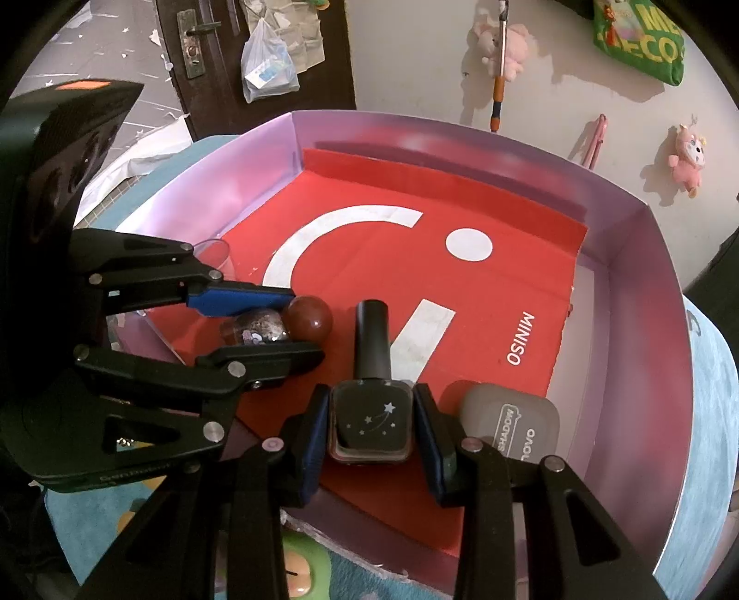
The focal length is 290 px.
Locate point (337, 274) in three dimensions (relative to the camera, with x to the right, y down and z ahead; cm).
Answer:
(-2.1, -2.9, 17.6)

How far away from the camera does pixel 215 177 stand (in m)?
0.186

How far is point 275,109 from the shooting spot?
77.6 cm

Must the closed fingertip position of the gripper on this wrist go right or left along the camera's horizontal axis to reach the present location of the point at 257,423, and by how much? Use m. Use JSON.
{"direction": "left", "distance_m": 0.057}

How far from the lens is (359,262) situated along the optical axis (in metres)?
0.180

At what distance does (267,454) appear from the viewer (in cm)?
7.2

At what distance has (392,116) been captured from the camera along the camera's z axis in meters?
0.176

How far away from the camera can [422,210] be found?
7.95 inches

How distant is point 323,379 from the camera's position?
13.7cm

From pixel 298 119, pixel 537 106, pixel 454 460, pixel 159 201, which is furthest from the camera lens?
pixel 537 106

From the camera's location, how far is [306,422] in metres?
0.090

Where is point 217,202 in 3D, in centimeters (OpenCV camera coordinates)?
(-12.8, -9.9, 19.8)

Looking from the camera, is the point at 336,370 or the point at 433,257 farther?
the point at 433,257

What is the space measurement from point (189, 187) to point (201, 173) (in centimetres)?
1.5

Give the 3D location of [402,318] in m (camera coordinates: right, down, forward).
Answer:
(0.018, -0.001, 0.155)

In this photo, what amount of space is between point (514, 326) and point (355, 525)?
0.129 meters

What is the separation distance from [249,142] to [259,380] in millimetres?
208

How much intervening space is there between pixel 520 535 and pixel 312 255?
0.672 ft

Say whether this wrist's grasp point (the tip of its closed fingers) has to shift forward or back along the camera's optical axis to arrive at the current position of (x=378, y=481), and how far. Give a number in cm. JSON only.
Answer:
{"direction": "back", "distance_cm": 2.3}

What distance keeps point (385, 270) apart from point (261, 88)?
868mm

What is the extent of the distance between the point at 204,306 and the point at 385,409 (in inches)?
3.74

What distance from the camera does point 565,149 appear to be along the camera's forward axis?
2.366 ft

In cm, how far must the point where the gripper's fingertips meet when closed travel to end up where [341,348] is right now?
3.2

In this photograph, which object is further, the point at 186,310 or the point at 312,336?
the point at 186,310

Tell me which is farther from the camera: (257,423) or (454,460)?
(257,423)

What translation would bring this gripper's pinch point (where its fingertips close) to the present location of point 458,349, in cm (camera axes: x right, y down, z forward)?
(4.4, -2.1, 1.1)

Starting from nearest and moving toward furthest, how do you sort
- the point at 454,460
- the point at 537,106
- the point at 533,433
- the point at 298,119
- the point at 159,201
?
the point at 454,460, the point at 533,433, the point at 159,201, the point at 298,119, the point at 537,106
